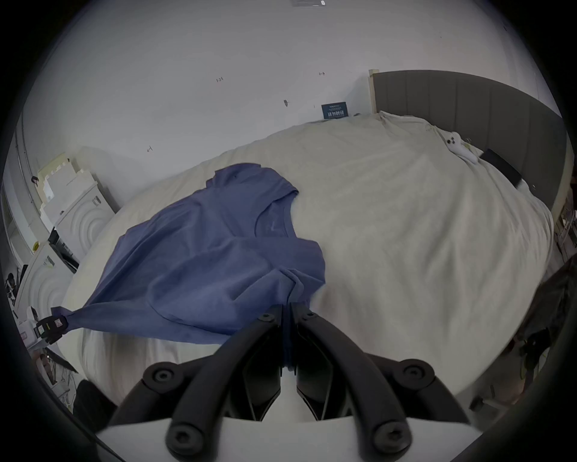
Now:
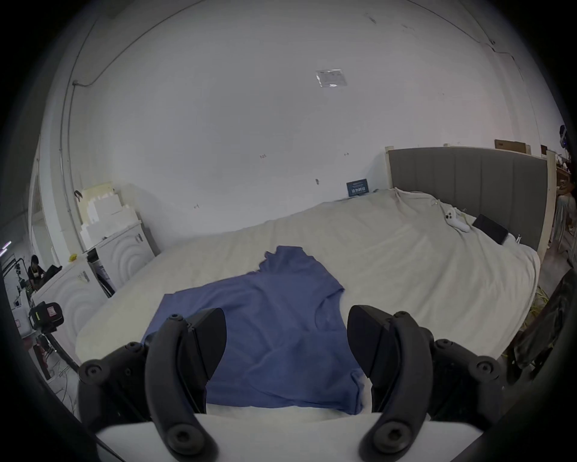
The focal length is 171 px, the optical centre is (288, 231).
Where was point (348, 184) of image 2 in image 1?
[323, 106]
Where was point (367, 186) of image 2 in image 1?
[346, 110]
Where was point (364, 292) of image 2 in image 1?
[343, 218]
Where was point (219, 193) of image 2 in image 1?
[173, 128]
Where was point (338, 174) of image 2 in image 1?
[312, 95]
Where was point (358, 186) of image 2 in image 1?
[335, 109]
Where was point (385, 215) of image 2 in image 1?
[368, 133]
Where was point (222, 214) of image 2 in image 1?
[179, 151]
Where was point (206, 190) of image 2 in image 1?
[159, 128]
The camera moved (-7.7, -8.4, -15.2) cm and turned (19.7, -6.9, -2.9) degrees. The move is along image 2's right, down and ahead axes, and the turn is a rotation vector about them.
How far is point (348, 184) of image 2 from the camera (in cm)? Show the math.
Same point in image 1: (323, 106)
Lens distortion: too large to triangulate
Depth ≈ 124.7 cm
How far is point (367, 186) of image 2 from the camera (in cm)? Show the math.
Same point in image 1: (346, 110)
Lens distortion: too large to triangulate
Depth ≈ 125.3 cm
